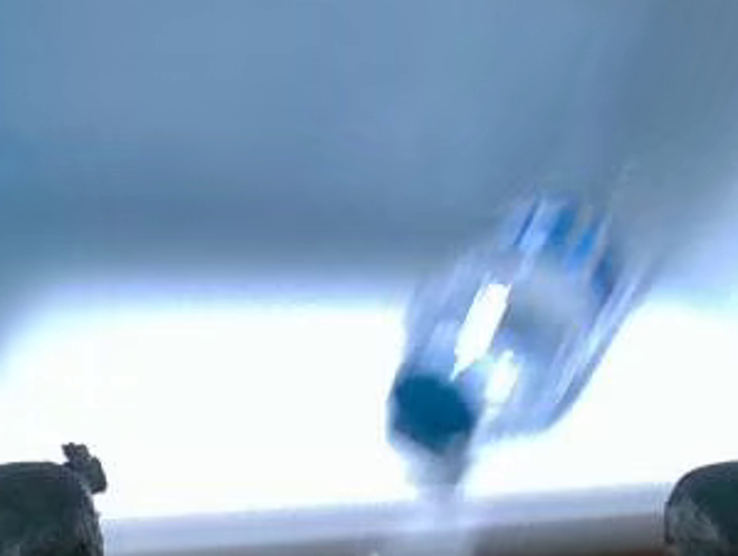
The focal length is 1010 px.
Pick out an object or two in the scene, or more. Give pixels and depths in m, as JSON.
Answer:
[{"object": "bottle", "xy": [497, 342], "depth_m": 0.361}]

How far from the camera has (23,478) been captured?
0.086 metres

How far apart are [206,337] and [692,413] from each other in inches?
7.41

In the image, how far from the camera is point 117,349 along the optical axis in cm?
34.9

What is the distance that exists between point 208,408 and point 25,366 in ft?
0.205

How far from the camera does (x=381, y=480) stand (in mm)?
324

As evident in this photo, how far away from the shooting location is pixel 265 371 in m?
0.357

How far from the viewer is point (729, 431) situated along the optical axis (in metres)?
0.389

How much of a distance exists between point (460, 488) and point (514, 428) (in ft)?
0.135

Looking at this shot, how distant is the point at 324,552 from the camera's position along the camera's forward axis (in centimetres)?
30.4

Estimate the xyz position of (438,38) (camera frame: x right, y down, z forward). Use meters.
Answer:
(0.029, -0.103, 0.456)

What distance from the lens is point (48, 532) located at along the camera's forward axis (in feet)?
0.261

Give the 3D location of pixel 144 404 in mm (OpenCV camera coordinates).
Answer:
(-75, 42, 329)

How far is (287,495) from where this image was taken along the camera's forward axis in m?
0.308

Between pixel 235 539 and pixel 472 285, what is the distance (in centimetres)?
13.5
